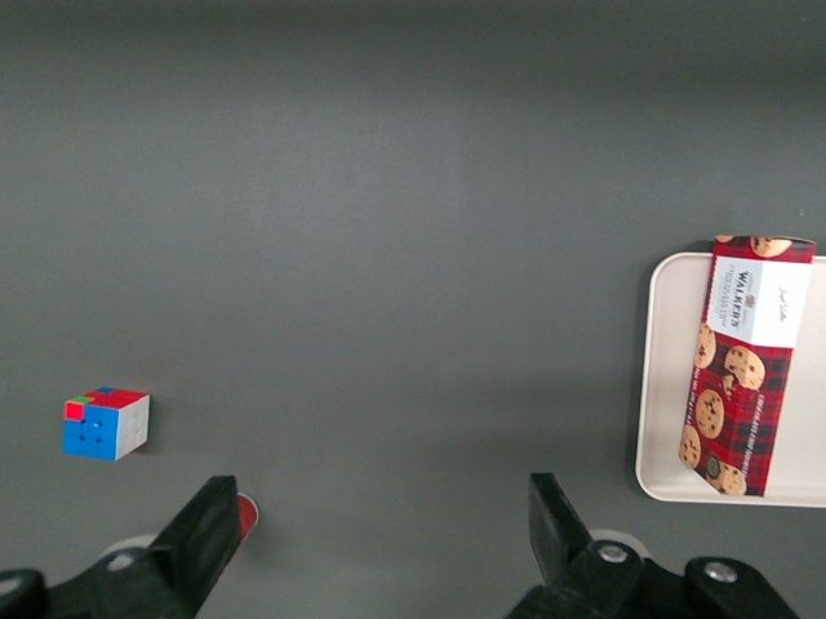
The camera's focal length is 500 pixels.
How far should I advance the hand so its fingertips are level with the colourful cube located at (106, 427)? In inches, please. About 12.4 in.
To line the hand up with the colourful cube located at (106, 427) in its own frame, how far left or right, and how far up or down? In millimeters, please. Left 292 mm; down 111 mm.
